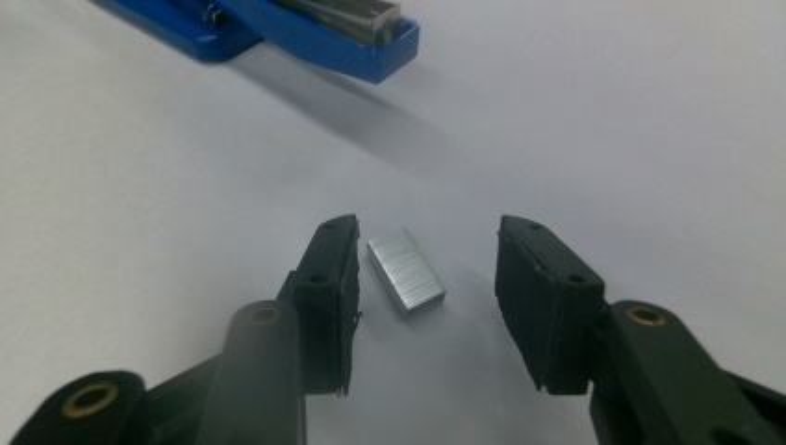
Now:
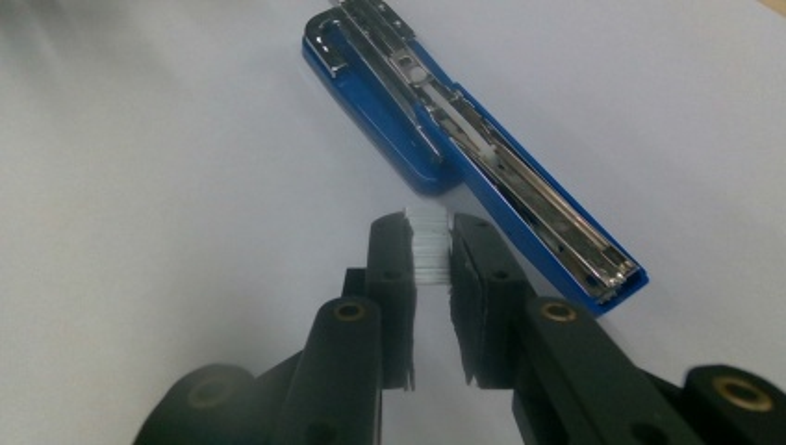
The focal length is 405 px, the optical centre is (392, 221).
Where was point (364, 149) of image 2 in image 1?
[137, 39]
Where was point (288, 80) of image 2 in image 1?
out of view
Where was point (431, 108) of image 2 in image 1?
out of view
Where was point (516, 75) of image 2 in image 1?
out of view
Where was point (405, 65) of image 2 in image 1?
out of view
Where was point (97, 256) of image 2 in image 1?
out of view
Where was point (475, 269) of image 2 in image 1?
on the gripper
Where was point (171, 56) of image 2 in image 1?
out of view
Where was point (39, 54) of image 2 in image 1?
out of view
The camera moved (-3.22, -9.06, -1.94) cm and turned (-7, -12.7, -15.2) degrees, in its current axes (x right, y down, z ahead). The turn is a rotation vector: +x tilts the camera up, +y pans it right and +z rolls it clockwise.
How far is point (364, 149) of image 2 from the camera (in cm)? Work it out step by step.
Match in image 1: (137, 39)
Lens distortion: small
Without the rotation = (137, 39) rotated by (7, 12.7, 15.2) degrees = (294, -52)
Shift in y = -52 - 149 = -201 px
Pixels from centre = -52 - 221 = -273 px
Depth = (focal length · move down - pixels from centre · move ahead) / shift = (405 · (-9.06) - (-273) · (-1.94)) / (-201) = (-3669.3 - 529.62) / (-201) = -4198.92 / (-201) = 20.9 cm
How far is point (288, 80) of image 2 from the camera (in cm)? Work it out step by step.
Match in image 1: out of view, so can't triangulate
Depth by eye ≈ 23.1 cm
